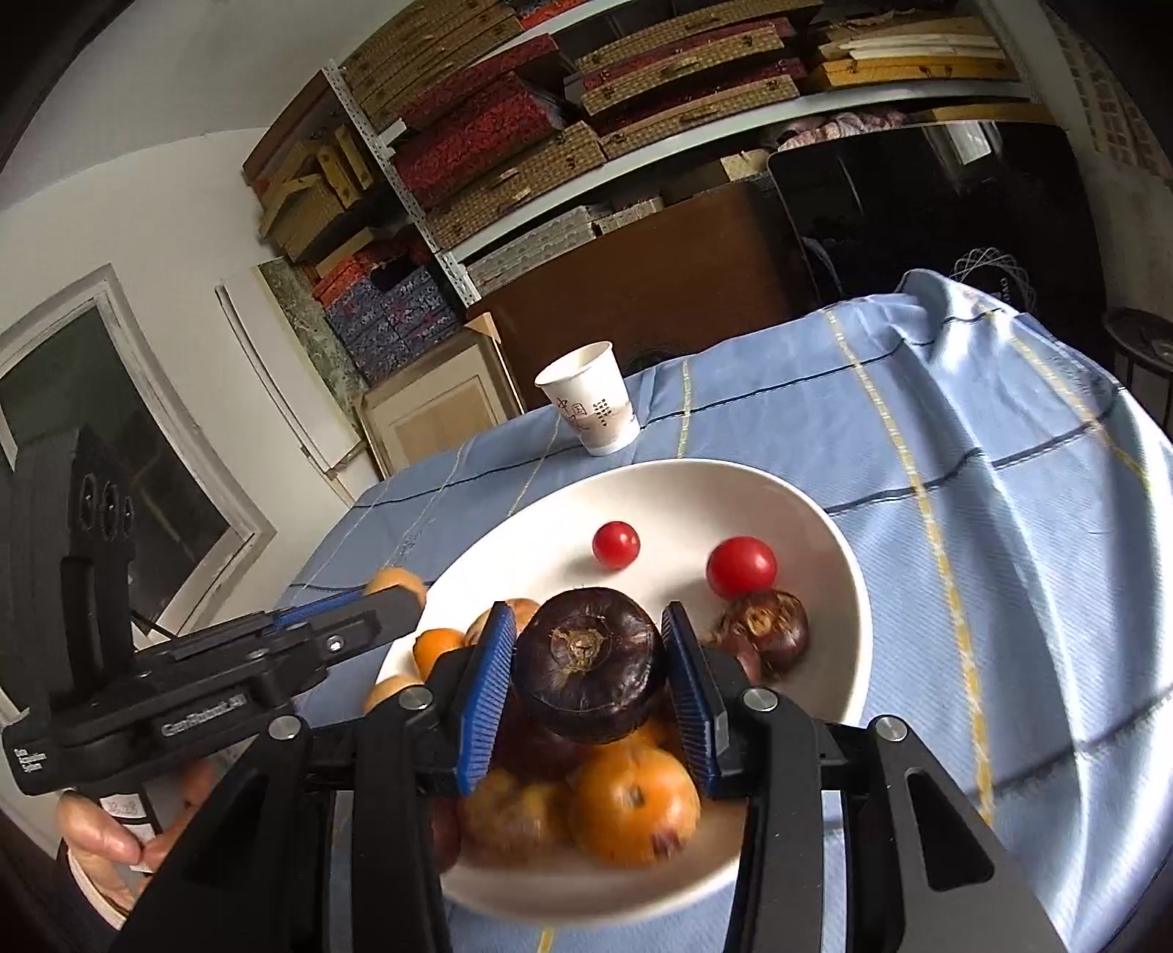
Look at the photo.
If the arm drove the camera straight at either of the small red tomato at pixel column 743, row 567 or the paper cup at the same speed, which would leave less time to stop before impact?
[a] the paper cup [b] the small red tomato
[b] the small red tomato
Making a collage where they overlap and the real depth order is kept, which of the orange fruit at pixel column 637, row 802 or the paper cup goes in front?
[a] the paper cup [b] the orange fruit
[b] the orange fruit
